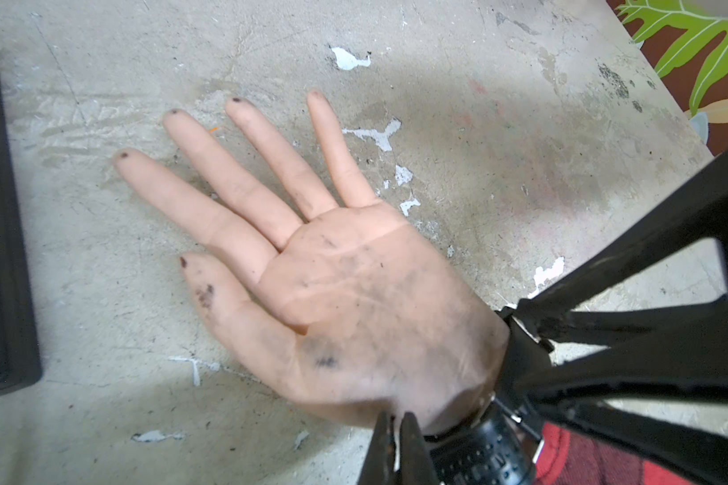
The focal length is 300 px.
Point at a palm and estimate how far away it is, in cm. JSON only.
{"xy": [371, 333], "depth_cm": 10.8}
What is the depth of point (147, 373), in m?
0.121
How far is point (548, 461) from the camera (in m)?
0.106
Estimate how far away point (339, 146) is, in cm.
14.0
